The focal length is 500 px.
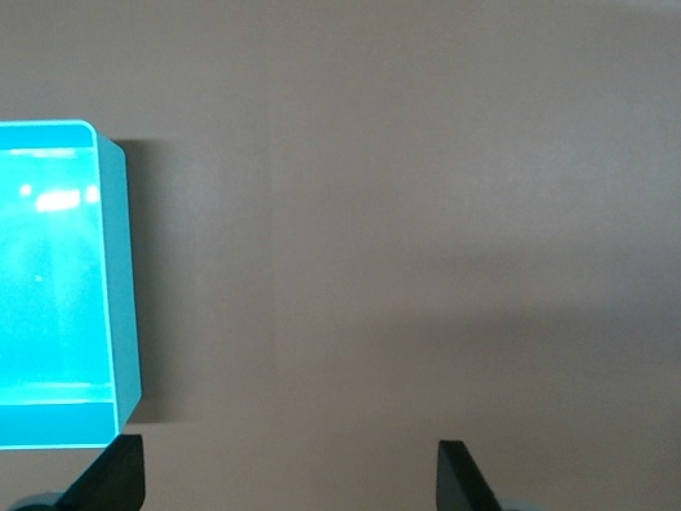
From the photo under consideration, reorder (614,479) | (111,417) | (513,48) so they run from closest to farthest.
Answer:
(111,417) → (513,48) → (614,479)

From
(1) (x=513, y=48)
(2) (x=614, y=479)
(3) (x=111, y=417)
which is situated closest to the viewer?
(3) (x=111, y=417)

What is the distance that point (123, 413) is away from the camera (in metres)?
0.507

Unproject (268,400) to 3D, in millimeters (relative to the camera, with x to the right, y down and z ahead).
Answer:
(-86, 175, 592)

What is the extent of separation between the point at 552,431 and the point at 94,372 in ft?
1.846

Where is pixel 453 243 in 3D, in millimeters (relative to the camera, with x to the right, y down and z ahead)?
(132, -14, 594)

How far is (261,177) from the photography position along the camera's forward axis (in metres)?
0.574

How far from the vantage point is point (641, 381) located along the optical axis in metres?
0.622

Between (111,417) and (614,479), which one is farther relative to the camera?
(614,479)

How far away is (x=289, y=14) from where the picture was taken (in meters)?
0.564

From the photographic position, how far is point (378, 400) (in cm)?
60.1

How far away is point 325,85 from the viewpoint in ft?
1.877

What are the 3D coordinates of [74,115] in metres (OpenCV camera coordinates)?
(-0.299, -0.157, 0.555)

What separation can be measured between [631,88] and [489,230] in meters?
0.230

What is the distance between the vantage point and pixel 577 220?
0.603 m

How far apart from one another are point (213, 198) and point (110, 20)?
223mm

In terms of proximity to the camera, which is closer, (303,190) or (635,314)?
(303,190)

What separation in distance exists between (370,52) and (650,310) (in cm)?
45.6

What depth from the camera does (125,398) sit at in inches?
20.51

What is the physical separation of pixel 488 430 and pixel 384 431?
0.421 feet

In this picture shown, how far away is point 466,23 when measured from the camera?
57.9cm

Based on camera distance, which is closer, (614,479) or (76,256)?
(76,256)

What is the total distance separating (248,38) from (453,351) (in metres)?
0.432
